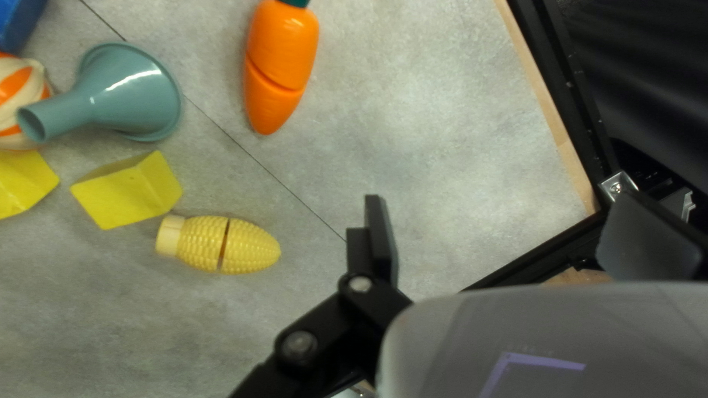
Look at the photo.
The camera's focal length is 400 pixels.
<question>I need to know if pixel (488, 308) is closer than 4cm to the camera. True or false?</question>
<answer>False.</answer>
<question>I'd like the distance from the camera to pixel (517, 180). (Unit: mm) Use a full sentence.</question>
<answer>Relative to the camera, pixel (517, 180) sits at a depth of 289mm.</answer>
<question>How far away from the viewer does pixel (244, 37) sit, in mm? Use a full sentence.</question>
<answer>The distance from the camera to pixel (244, 37) is 211mm.</answer>
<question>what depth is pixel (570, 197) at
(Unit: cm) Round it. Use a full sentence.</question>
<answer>Seen from the camera, pixel (570, 197) lies at a depth of 31cm.</answer>
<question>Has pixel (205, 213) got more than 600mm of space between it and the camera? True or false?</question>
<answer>False.</answer>
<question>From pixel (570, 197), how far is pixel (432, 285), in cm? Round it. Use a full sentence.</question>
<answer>As the crow flies, pixel (570, 197) to pixel (432, 285) is 13cm.</answer>
